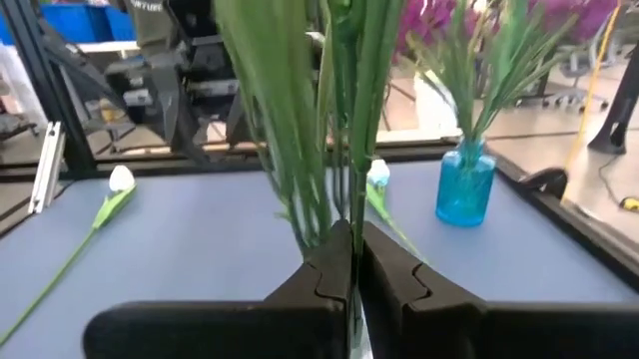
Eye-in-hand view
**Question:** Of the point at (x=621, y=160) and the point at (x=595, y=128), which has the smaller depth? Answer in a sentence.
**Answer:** Of the point at (x=621, y=160) and the point at (x=595, y=128), nearest the camera position is the point at (x=621, y=160).

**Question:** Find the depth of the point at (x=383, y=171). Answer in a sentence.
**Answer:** The picture puts the point at (x=383, y=171) at a depth of 0.50 m.

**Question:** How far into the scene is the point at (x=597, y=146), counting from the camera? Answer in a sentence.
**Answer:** Relative to the camera, the point at (x=597, y=146) sits at a depth of 2.85 m.

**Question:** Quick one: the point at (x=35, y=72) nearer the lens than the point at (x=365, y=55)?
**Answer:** Nope

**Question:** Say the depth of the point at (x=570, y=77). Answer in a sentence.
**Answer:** Judging by eye, the point at (x=570, y=77) is 3.61 m from the camera.

